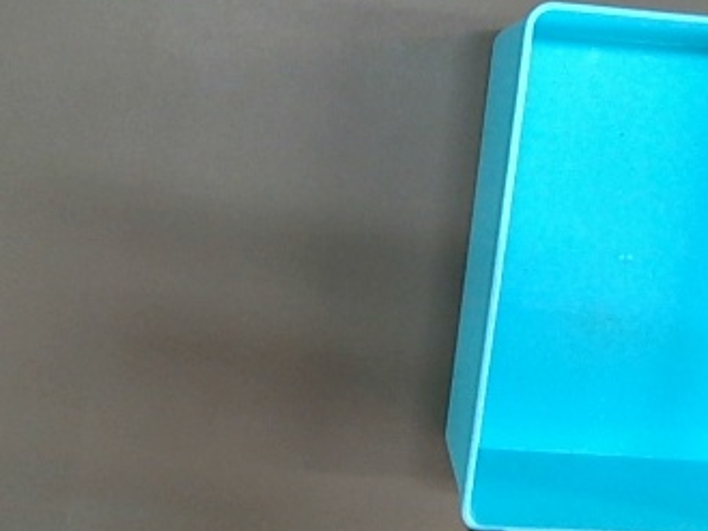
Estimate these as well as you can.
> For the log: distance between the spot at pixel column 610, row 269 and the box @ column 642, row 269? Use millimeters. No need to be exact. Digits only.
23
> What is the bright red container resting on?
The container is blue, not red; it's on a plain grey-brown surface.
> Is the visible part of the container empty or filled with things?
The visible part of the container is empty.
> Give the depth of the spot at pixel column 239, row 405 relative to the camera. Use millimeters. No need to be exact. Digits only.
597
> What depth does the camera see the box @ column 642, row 269 at? Use millimeters. No need to be exact. Digits only.
599
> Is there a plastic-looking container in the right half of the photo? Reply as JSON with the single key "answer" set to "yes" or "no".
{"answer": "yes"}
